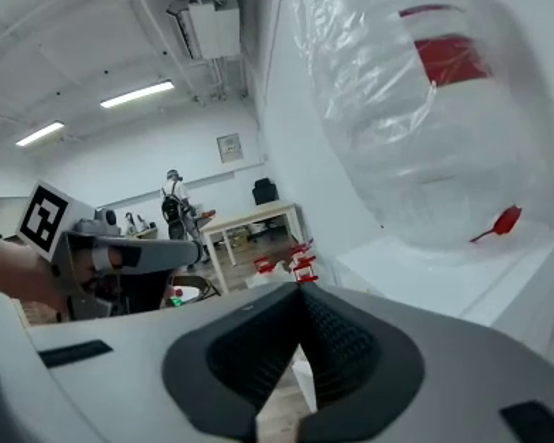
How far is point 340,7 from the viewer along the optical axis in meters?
0.17

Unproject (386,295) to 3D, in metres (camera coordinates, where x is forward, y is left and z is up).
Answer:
(0.250, -0.134, -0.098)

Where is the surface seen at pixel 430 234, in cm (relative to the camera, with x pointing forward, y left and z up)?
(23.7, -19.4, -2.4)

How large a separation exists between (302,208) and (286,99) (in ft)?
3.62

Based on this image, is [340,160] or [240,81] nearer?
[340,160]

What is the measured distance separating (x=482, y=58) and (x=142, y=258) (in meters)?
0.41

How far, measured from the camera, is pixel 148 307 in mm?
230

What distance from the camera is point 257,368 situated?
8.1 centimetres

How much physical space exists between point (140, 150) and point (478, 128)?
5330 millimetres

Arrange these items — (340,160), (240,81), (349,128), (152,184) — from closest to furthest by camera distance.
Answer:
(349,128)
(340,160)
(240,81)
(152,184)

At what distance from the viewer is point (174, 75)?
319.1 centimetres

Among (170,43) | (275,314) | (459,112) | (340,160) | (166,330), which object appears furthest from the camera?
(170,43)

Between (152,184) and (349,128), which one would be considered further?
(152,184)

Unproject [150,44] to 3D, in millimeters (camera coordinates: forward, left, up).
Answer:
(2312, 2019, 2514)

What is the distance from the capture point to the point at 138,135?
4.09m

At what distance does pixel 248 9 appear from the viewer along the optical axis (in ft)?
5.63

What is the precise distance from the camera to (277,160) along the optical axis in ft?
9.54

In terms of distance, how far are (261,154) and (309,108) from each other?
3487 millimetres

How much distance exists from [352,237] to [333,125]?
92.7 centimetres

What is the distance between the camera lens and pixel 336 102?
0.24 m

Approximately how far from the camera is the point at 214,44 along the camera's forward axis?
2.07 metres

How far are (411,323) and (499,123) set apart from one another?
0.800 ft
